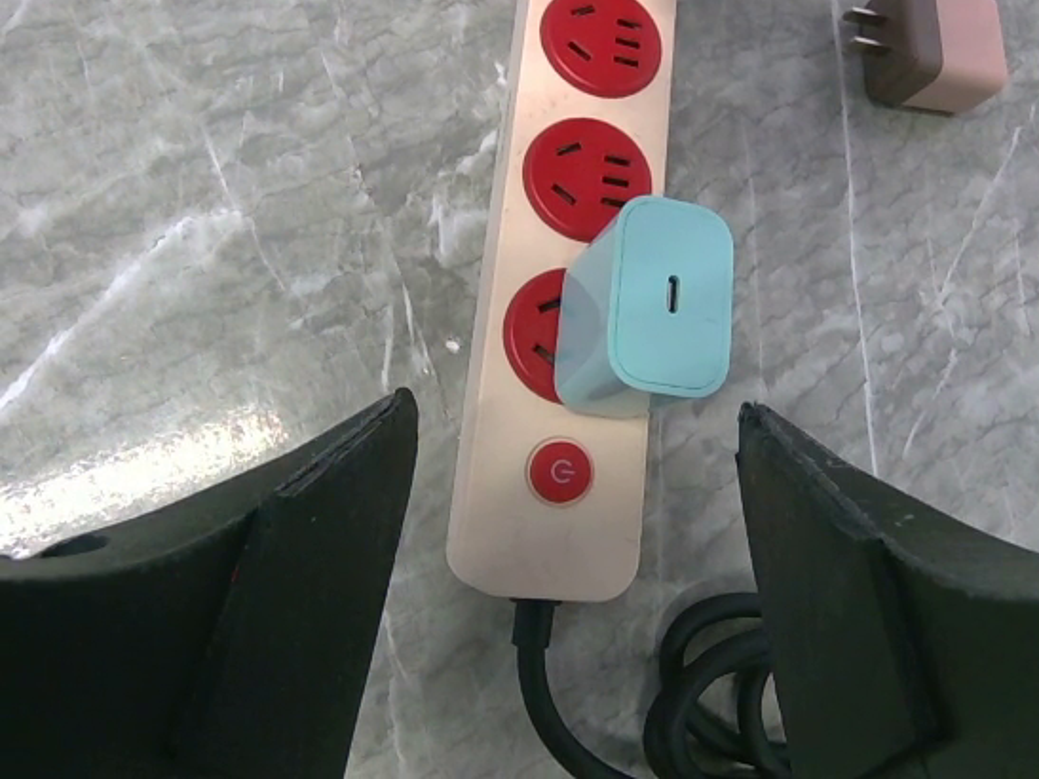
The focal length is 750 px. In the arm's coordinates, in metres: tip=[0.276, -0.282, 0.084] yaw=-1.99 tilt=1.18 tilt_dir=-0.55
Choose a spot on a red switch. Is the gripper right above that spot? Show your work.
Red switch: at (559, 466)
Spot straight below the gripper: (531, 439)
Offset right in the picture ≈ 0.007 m
Offset up in the picture ≈ -0.006 m
Picture right, in the arm's axes = (cos(yaw), sin(yaw)) = (cos(-1.99), sin(-1.99)) = (-0.407, -0.913)
Picture up, in the arm's axes = (-sin(yaw), cos(yaw)) = (0.913, -0.407)
Move = offset right × picture right + offset up × picture up = 0.007 × (-0.407, -0.913) + (-0.006) × (0.913, -0.407) = (-0.008, -0.004) m
New position = tip + move = (0.276, -0.282) + (-0.008, -0.004) = (0.268, -0.286) m
Distance to move = √((-0.008)² + (-0.004)²) = 0.009 m
Lined up (within 0.02 m)? 0.009 < 0.02, so yes
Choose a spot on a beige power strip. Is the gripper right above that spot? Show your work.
Beige power strip: at (517, 546)
Spot straight below the gripper: (531, 439)
Offset right in the picture ≈ -0.002 m
Offset up in the picture ≈ -0.026 m
Picture right, in the arm's axes = (cos(yaw), sin(yaw)) = (cos(-1.99), sin(-1.99)) = (-0.407, -0.913)
Picture up, in the arm's axes = (-sin(yaw), cos(yaw)) = (0.913, -0.407)
Move = offset right × picture right + offset up × picture up = -0.002 × (-0.407, -0.913) + (-0.026) × (0.913, -0.407) = (-0.023, 0.012) m
New position = tip + move = (0.276, -0.282) + (-0.023, 0.012) = (0.253, -0.270) m
Distance to move = √((-0.023)² + 0.012²) = 0.026 m
Lined up (within 0.02 m)? 0.026 ≥ 0.02, so no
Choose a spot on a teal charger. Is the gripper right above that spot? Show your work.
Teal charger: at (648, 295)
Spot straight below the gripper: (531, 439)
Offset right in the picture ≈ 0.012 m
Offset up in the picture ≈ 0.025 m
Picture right, in the arm's axes = (cos(yaw), sin(yaw)) = (cos(-1.99), sin(-1.99)) = (-0.407, -0.913)
Picture up, in the arm's axes = (-sin(yaw), cos(yaw)) = (0.913, -0.407)
Move = offset right × picture right + offset up × picture up = 0.012 × (-0.407, -0.913) + 0.025 × (0.913, -0.407) = (0.018, -0.021) m
New position = tip + move = (0.276, -0.282) + (0.018, -0.021) = (0.294, -0.303) m
Distance to move = √(0.018² + (-0.021)²) = 0.028 m
Lined up (within 0.02 m)? 0.028 ≥ 0.02, so no
